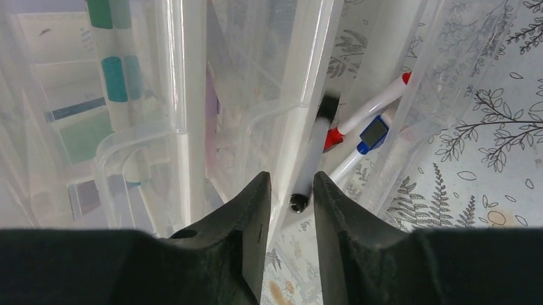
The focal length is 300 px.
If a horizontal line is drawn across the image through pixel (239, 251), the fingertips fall above it.
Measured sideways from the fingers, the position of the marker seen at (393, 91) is 6 centimetres to the right.
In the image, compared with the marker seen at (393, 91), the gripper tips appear lower.
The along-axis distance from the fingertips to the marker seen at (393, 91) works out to 6 centimetres.
